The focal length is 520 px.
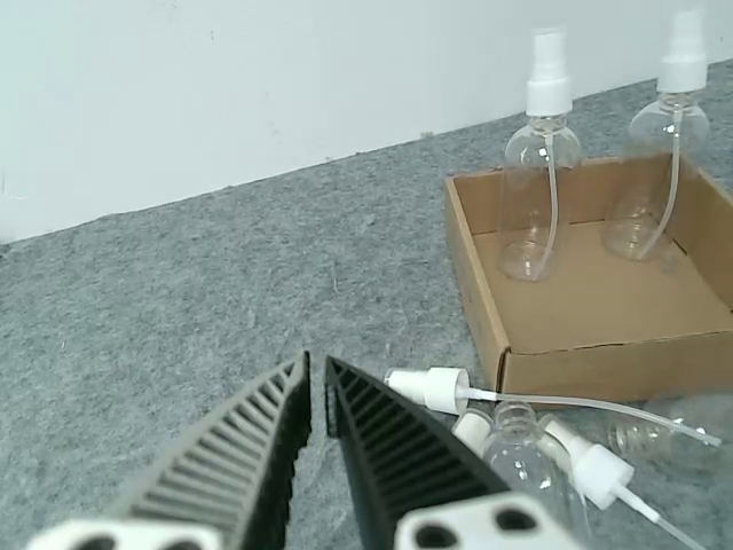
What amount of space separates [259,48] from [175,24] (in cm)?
6.0

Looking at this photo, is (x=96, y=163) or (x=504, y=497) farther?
(x=96, y=163)

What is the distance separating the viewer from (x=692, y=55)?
0.27 metres

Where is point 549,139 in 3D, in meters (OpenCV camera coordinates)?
(0.094, -0.072, 0.263)

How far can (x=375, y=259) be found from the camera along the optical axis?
13.34 inches

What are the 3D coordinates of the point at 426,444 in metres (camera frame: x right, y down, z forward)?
(0.011, 0.030, 0.095)

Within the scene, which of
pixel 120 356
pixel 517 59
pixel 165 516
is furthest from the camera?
pixel 517 59

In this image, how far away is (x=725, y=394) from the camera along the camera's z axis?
0.24 m

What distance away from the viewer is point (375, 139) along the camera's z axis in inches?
18.14

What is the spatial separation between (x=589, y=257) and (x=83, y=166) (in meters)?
0.38

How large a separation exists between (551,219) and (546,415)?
11.4 centimetres

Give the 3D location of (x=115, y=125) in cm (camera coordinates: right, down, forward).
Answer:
(-19.1, -11.9, 39.6)

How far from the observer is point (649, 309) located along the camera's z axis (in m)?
0.29

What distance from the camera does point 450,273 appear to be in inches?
12.56

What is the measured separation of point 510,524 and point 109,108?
413 millimetres

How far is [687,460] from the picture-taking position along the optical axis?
0.717 feet

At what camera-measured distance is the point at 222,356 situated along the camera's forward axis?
0.29 m

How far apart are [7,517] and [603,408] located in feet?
0.93

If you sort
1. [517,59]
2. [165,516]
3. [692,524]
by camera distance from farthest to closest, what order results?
[517,59] > [692,524] > [165,516]

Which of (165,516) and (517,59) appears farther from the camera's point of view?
(517,59)

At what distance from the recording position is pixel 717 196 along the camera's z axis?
0.29m

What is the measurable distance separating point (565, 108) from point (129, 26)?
29.9cm

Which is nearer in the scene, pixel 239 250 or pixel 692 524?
pixel 692 524
